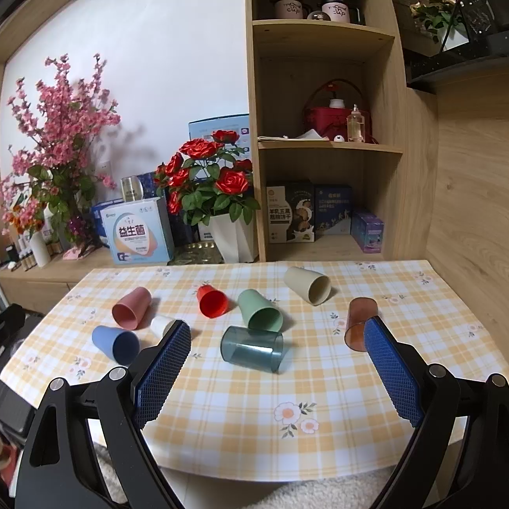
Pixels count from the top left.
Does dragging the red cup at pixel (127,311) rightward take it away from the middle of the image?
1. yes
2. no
2.
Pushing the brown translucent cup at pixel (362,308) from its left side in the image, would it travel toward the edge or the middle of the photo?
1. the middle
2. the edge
2.
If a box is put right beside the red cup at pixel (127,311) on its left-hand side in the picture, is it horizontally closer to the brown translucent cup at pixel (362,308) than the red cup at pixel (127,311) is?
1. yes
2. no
2.
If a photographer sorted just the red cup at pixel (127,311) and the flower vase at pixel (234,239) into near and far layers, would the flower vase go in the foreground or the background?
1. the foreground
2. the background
2.
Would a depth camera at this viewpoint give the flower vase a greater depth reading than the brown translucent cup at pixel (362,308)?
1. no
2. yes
2.
